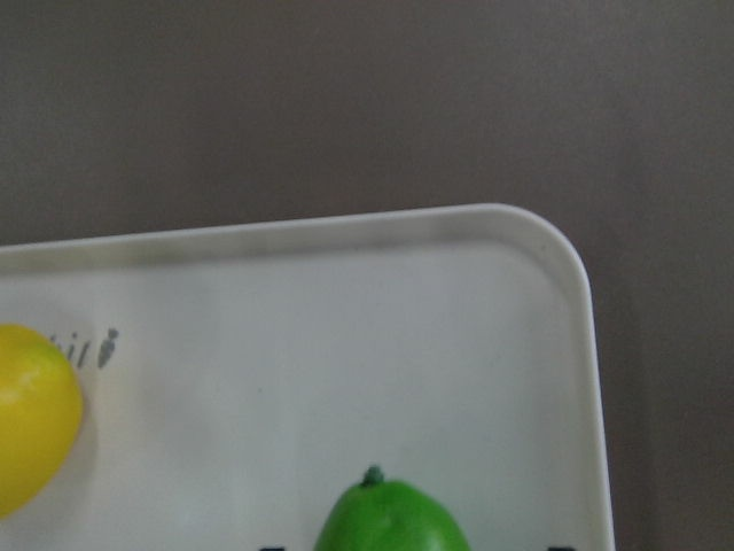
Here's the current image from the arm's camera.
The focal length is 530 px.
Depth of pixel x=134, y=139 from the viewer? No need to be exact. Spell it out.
ten inches
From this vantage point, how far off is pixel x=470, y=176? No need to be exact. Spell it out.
eight inches
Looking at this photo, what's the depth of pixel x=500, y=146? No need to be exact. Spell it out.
eight inches
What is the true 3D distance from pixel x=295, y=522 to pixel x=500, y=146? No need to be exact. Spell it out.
six inches
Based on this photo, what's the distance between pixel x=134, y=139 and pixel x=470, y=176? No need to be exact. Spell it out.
six inches
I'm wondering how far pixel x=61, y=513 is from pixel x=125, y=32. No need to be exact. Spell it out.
nine inches
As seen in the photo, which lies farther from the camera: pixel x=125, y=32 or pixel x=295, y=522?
pixel x=125, y=32
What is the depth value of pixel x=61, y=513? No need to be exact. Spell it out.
nine inches
